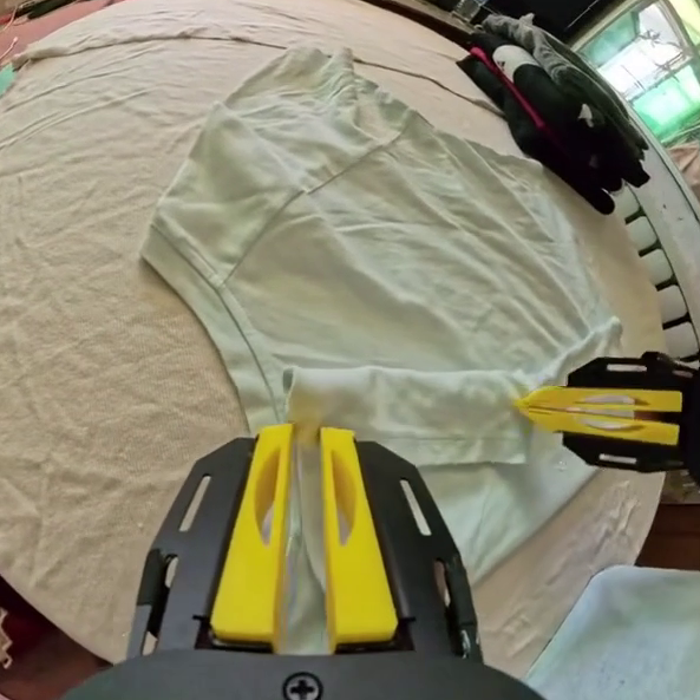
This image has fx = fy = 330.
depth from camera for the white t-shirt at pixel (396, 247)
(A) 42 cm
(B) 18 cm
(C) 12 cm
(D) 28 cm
(D) 28 cm
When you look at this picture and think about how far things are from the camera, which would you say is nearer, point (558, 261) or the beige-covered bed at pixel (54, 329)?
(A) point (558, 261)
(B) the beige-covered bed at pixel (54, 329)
(B) the beige-covered bed at pixel (54, 329)
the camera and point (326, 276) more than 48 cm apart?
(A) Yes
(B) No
(B) No
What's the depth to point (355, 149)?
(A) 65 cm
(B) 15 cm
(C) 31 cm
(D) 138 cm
(C) 31 cm
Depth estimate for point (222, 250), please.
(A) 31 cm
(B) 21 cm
(B) 21 cm
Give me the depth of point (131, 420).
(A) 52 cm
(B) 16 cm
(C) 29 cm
(B) 16 cm
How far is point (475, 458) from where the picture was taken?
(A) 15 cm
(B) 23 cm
(B) 23 cm
